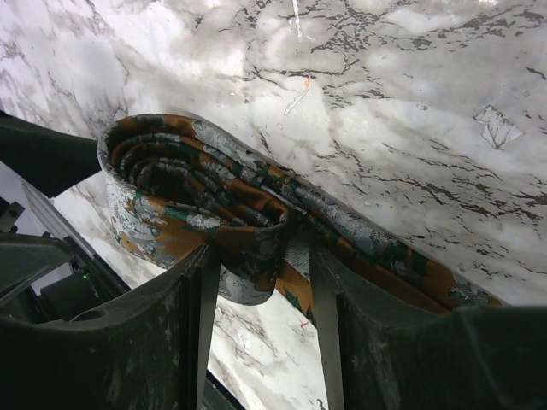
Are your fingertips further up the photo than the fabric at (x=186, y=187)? No.
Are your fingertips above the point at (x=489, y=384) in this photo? Yes.
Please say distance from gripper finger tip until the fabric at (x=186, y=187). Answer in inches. The gap between the jaw tips and the fabric is about 2 inches.
